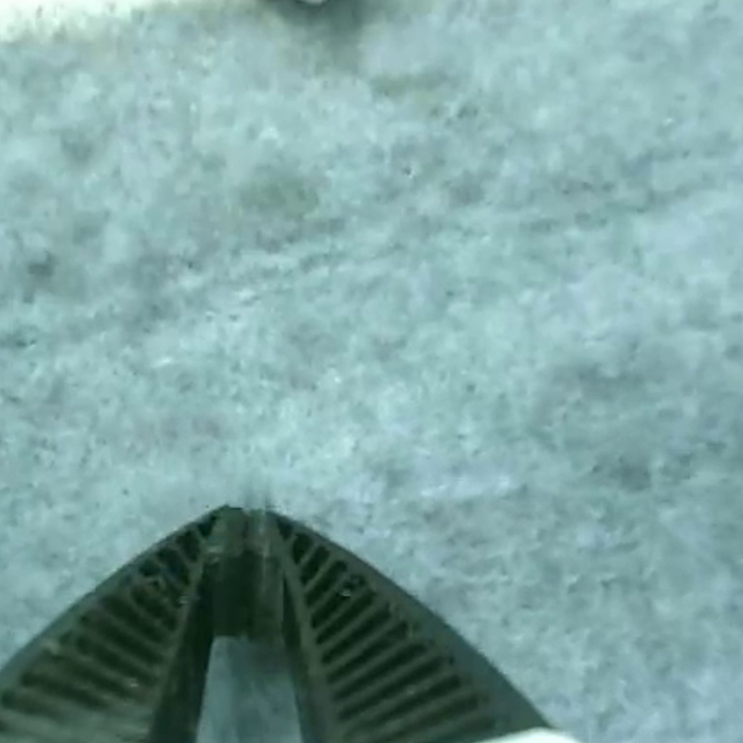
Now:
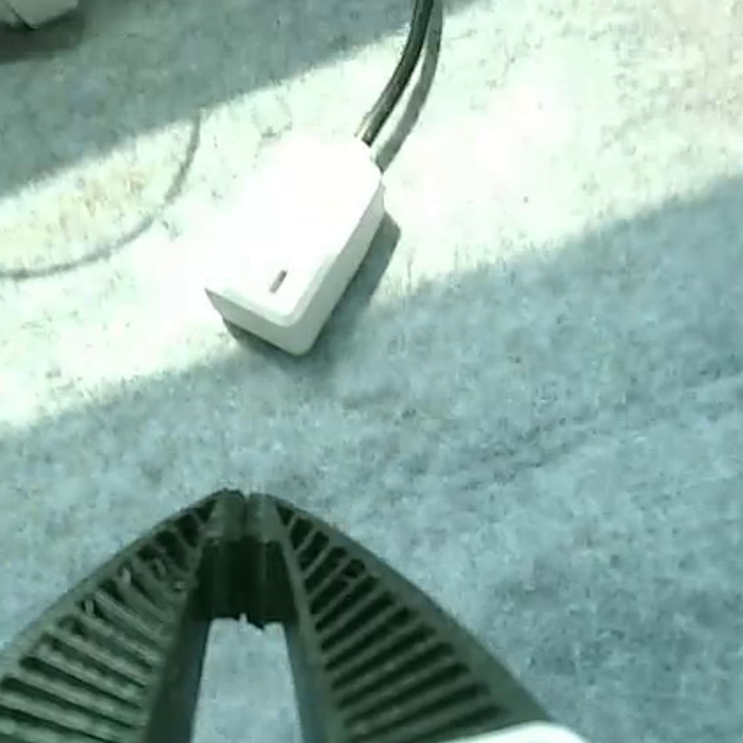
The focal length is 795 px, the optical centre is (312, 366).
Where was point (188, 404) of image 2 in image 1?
[138, 55]
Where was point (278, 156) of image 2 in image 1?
out of view
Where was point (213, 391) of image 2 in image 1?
[177, 41]
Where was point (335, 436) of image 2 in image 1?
[354, 130]
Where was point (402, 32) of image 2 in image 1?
out of view
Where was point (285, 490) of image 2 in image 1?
[272, 201]
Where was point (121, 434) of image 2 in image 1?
[32, 87]
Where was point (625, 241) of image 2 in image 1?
out of view
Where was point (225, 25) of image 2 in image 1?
out of view
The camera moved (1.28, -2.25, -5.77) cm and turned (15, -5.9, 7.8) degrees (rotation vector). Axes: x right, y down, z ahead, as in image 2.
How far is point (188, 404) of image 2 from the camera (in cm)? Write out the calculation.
Same point in image 1: (138, 55)
Lens distortion: small
Without the rotation = (138, 55) rotated by (-15, 5.9, -7.8) degrees = (206, 299)
Parallax in y = 299 − 404 = -105 px
Pixels from centre = 299 − 366 = -67 px
Depth = (focal length × move down − pixels from centre × move ahead) ÷ parallax = (795 × (-2.25) − (-67) × (-5.77)) ÷ (-105) = (-1788.75 − 386.59) ÷ (-105) = -2175.34 ÷ (-105) = 20.7 cm
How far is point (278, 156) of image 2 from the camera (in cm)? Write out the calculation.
Same point in image 1: out of view, so can't triangulate
Depth by eye ≈ 20.8 cm
